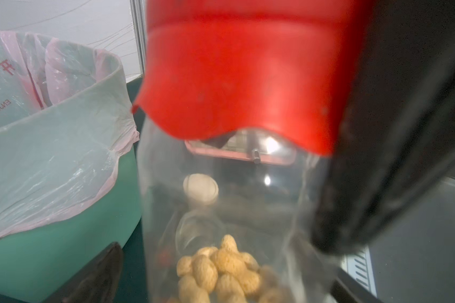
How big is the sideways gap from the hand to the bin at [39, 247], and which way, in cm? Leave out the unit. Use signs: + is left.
14.6
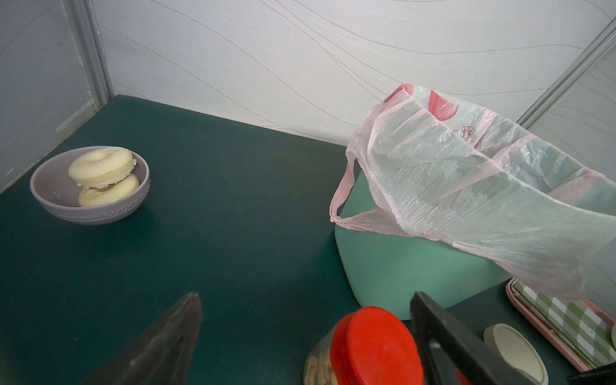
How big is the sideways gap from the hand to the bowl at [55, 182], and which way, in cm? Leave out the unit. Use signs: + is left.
30.6
